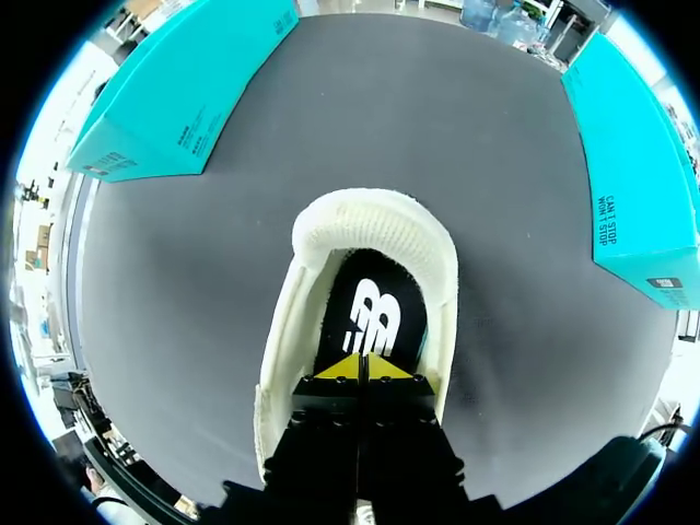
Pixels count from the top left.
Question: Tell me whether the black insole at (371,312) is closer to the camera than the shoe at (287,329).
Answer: No.

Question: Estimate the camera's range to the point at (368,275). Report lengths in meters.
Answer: 0.120 meters.

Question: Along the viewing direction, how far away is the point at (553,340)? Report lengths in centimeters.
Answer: 14.9 centimeters.

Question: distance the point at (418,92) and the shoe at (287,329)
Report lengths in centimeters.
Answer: 22.4 centimeters.

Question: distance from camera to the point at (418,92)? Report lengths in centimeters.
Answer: 16.7 centimeters.

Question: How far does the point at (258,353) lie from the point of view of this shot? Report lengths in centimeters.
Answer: 16.9 centimeters.

